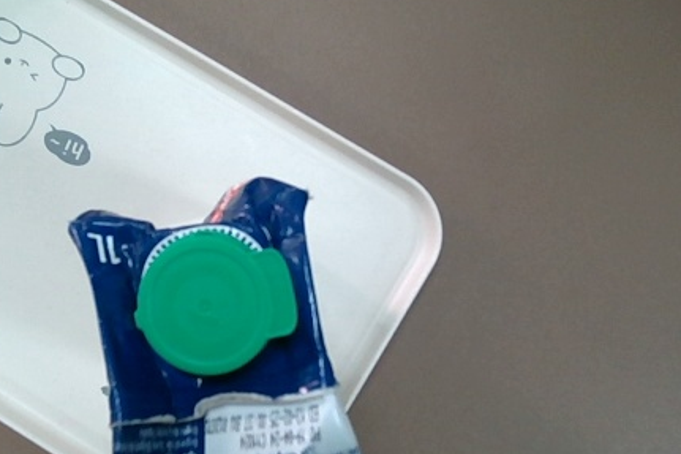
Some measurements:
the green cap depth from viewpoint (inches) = 5
